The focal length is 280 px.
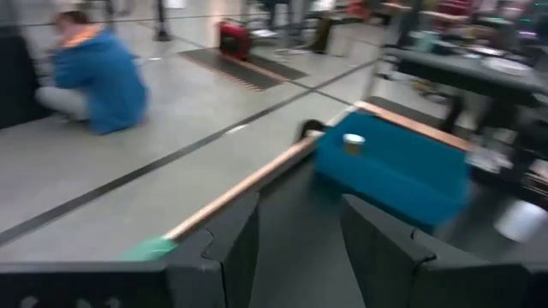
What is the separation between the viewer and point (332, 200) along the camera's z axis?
1.554 feet

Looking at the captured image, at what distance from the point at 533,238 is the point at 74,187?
6.025 feet

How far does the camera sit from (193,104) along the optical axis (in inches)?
94.77

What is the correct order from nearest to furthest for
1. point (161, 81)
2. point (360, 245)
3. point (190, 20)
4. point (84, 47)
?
point (360, 245)
point (84, 47)
point (161, 81)
point (190, 20)

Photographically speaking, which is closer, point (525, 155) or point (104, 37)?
point (525, 155)

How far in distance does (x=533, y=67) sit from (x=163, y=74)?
2.845 meters

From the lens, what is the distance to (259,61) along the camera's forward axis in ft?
11.623

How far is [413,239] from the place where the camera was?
0.223 feet

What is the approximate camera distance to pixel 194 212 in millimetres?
1448

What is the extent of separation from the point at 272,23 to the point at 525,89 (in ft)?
11.742

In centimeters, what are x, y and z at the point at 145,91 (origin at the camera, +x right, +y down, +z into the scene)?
(-95.6, -47.1, 200.9)

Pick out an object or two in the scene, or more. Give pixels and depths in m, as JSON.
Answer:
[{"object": "bottle", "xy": [353, 144], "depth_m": 0.535}]

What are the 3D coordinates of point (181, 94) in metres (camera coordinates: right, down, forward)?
(-0.864, -0.568, 2.529)

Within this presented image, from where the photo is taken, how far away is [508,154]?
0.576 meters

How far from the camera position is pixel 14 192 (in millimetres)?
1410

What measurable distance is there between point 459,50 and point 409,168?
25.75 inches

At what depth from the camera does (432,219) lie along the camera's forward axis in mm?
447

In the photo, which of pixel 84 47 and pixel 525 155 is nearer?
pixel 525 155
